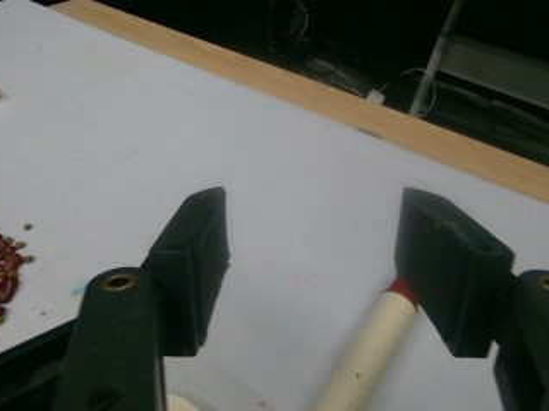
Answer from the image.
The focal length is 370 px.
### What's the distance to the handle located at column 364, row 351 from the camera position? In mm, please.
211 millimeters

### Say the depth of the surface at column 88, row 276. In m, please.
0.236 meters

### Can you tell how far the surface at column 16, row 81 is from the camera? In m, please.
0.390 meters

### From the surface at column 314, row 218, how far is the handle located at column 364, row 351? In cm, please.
10.6 centimeters

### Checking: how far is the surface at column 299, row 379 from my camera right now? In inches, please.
7.9 inches

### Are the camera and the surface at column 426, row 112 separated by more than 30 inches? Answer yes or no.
yes

